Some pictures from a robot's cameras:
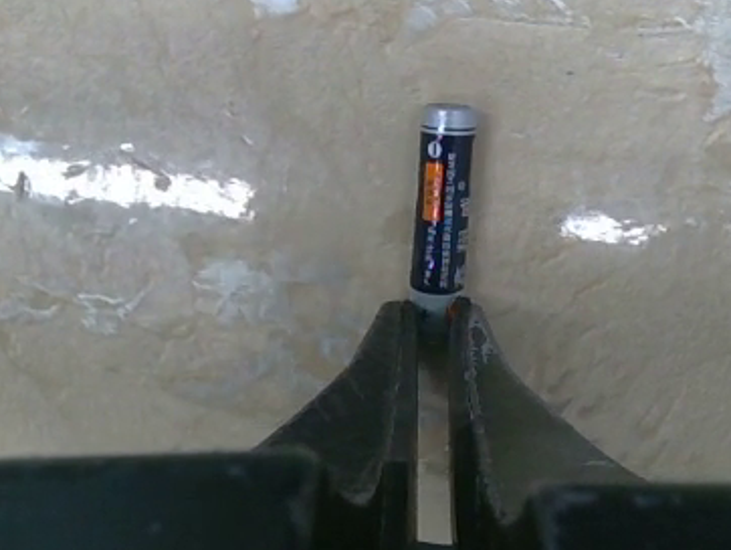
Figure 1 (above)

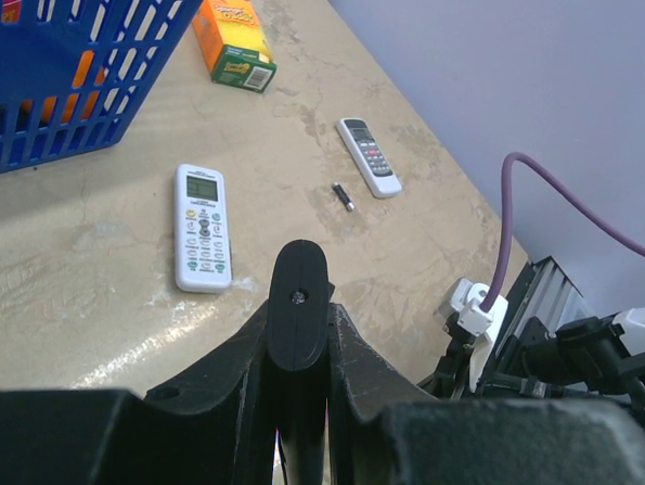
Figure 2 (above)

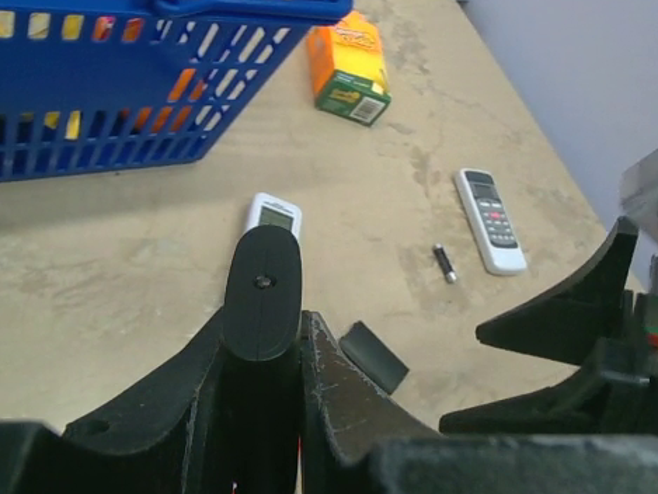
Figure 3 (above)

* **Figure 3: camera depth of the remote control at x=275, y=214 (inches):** 18.8
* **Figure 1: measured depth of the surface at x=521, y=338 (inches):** 6.0
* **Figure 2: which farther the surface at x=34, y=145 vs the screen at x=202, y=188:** screen at x=202, y=188
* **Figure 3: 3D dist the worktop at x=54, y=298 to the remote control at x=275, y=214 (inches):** 7.5
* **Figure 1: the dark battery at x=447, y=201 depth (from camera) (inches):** 5.5
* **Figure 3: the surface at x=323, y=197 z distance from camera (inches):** 21.4
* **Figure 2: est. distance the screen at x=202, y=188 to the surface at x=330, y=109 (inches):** 11.9
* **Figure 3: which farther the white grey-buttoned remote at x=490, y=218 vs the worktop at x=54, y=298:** white grey-buttoned remote
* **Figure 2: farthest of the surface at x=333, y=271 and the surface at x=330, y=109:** surface at x=330, y=109
